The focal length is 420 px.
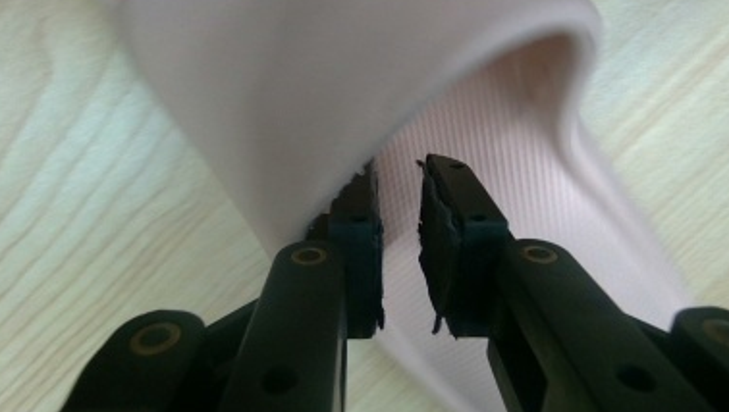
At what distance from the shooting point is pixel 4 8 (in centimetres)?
14.1

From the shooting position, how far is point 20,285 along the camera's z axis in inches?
6.35

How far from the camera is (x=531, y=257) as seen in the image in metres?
0.076

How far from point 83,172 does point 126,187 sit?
0.052 ft

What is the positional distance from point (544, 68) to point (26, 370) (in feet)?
0.731

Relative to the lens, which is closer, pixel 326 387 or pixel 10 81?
pixel 326 387

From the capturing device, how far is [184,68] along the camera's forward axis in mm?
132

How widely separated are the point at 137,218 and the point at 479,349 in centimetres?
13.7

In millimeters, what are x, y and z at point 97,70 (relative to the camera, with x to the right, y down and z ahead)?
(-92, -47, 145)

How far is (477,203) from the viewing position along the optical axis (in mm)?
89

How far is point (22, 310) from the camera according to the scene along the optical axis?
16.3 cm

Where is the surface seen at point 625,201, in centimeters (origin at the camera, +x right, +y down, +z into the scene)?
(9.5, -0.2, 14.9)

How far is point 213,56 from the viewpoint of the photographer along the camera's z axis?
0.420 feet

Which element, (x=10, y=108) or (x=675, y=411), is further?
(x=10, y=108)

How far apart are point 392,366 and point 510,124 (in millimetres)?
101

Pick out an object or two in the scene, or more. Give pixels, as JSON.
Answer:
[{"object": "pink strap", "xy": [350, 66]}]

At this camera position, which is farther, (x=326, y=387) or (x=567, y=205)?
(x=567, y=205)

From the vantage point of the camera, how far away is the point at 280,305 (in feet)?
0.216
